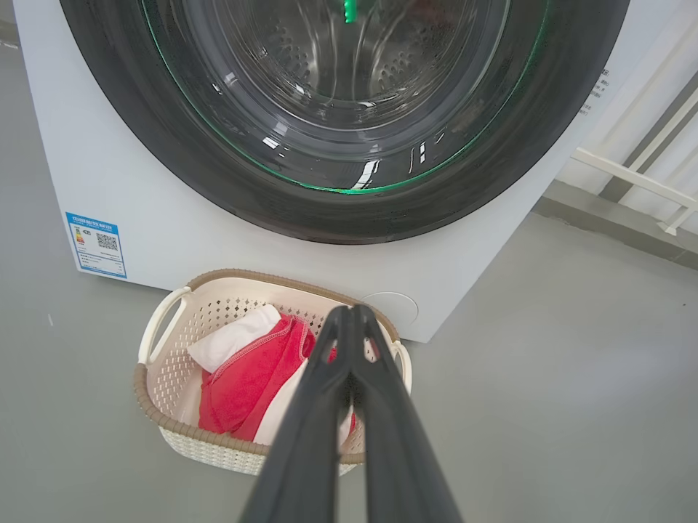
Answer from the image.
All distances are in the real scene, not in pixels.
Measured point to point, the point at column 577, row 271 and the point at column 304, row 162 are 1052 millimeters apart.
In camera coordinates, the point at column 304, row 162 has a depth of 428 millimeters.
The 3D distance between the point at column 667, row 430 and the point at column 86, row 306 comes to 1197 millimeters.
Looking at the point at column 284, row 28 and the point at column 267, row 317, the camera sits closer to the point at column 284, row 28.
